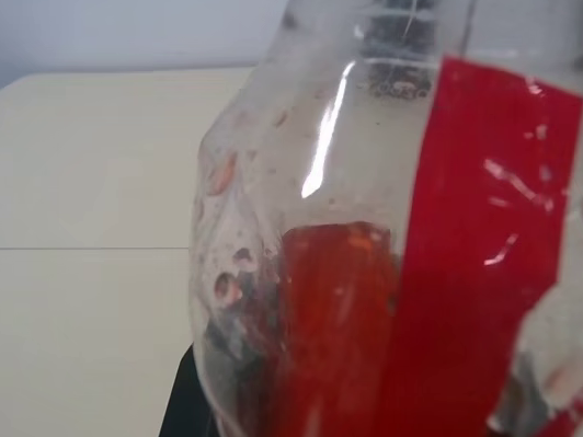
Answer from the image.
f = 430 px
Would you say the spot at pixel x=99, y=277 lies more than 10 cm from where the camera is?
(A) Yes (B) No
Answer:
A
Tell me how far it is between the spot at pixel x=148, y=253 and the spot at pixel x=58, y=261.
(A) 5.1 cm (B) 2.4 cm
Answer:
A
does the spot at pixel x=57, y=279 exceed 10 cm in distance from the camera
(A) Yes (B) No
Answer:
A
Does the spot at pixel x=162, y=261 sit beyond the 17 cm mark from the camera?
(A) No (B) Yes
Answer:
B
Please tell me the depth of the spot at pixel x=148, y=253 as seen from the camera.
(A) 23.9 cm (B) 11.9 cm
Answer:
A
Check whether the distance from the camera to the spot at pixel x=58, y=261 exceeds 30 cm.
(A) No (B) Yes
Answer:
A
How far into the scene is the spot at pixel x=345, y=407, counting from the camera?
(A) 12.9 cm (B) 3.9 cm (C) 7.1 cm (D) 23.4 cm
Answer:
C
